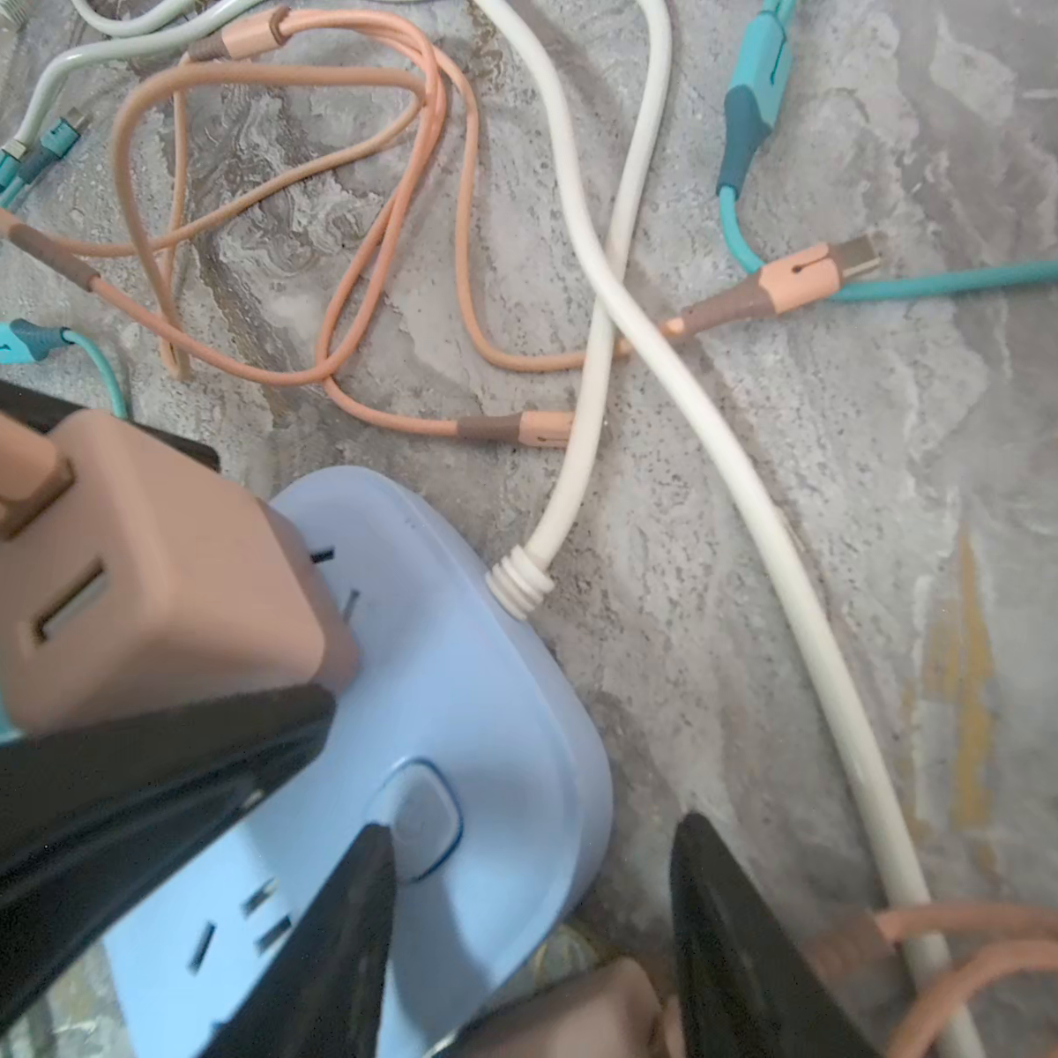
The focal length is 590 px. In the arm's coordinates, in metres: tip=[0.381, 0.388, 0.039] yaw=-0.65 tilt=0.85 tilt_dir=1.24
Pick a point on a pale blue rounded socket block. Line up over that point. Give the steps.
Pale blue rounded socket block: pixel (459, 718)
Where the gripper would land: (514, 854)
Error right in the image: about -0.009 m
Error up in the image: about 0.020 m
Image right, in the arm's axes = (cos(yaw), sin(yaw)) = (cos(-0.65), sin(-0.65)) = (0.796, -0.605)
Image up, in the arm's axes = (-sin(yaw), cos(yaw)) = (0.605, 0.796)
Move = error right * image right + error up * image up = -0.009 * (0.796, -0.605) + 0.020 * (0.605, 0.796) = (0.005, 0.021) m
Goal = tip + move = (0.381, 0.388) + (0.005, 0.021) = (0.386, 0.409) m
Length of the move = sqrt(0.005^2 + 0.021^2) = 0.022 m
Lined up before the move (within 0.02 m)? 0.022 >= 0.02, so no
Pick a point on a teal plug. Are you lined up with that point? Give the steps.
Teal plug: pixel (765, 56)
Where the gripper would land: (514, 854)
Error right in the image: about 0.057 m
Error up in the image: about 0.154 m
Image right, in the arm's axes = (cos(yaw), sin(yaw)) = (cos(-0.65), sin(-0.65)) = (0.796, -0.605)
Image up, in the arm's axes = (-sin(yaw), cos(yaw)) = (0.605, 0.796)
Move = error right * image right + error up * image up = 0.057 * (0.796, -0.605) + 0.154 * (0.605, 0.796) = (0.139, 0.088) m
Goal = tip + move = (0.381, 0.388) + (0.139, 0.088) = (0.520, 0.476) m
Length of the move = sqrt(0.139^2 + 0.088^2) = 0.165 m
Lined up (within 0.02 m)? 0.165 >= 0.02, so no
